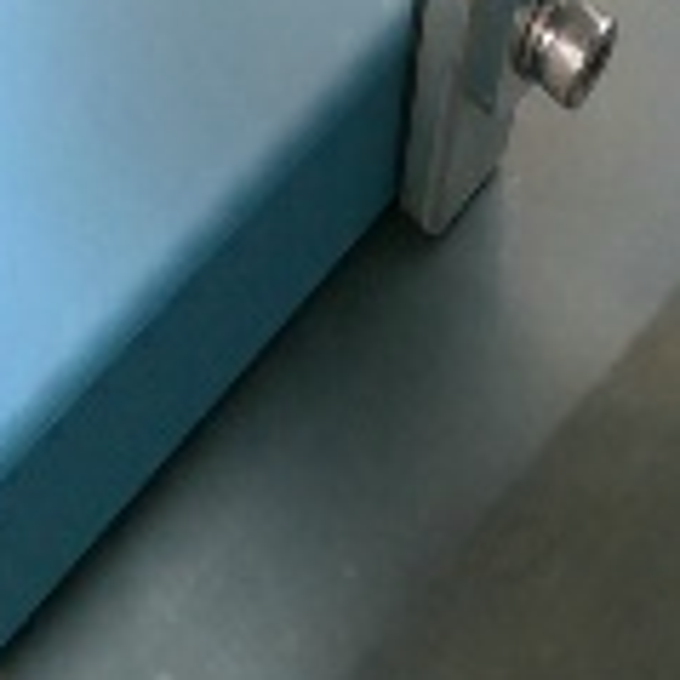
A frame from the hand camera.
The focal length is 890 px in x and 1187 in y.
**If I'm looking through this camera, how far away is point (x=20, y=185) (inches)? Round it. Tell me briefly.**
Roughly 4 inches from the viewpoint.

**Does the camera see point (x=425, y=460) from a shorter distance than point (x=2, y=368)? True or false?**
false

**If I'm looking through this camera, how far away is point (x=345, y=488) (inches)? Round it. Tell me briefly.**
Estimated at 5 inches.

**Need depth of point (x=522, y=328) from the camera. Report lengths in inches. Round it. Tell me briefly.**
Its depth is about 5 inches.

**For this image, determine the depth of point (x=202, y=665). Report lengths in inches. Round it. Tell me briefly.**
I'd estimate 4 inches.

**Given 2 inches, is point (x=460, y=660) nearer the camera than that? True or false?**
false

**If you measured straight from point (x=345, y=488) to point (x=202, y=665) with a ruler, what would you get (inches)? Round it. Tell me briefly.**
Just about 1 inch.

